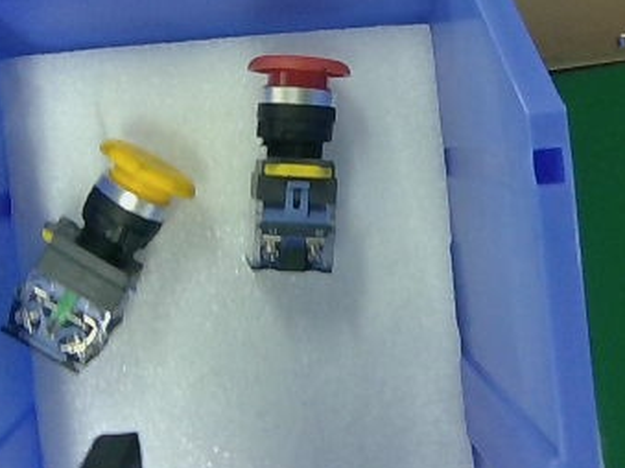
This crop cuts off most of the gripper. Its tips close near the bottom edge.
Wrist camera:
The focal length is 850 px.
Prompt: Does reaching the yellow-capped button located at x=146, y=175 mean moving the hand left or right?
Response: left

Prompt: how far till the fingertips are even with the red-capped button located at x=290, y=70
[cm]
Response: 15.4

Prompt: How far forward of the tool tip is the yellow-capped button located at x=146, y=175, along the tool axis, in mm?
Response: 146

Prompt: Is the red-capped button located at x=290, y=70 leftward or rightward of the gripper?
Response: left

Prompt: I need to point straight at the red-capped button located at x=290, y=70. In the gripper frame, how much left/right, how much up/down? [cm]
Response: 2.7 left; 6.8 up

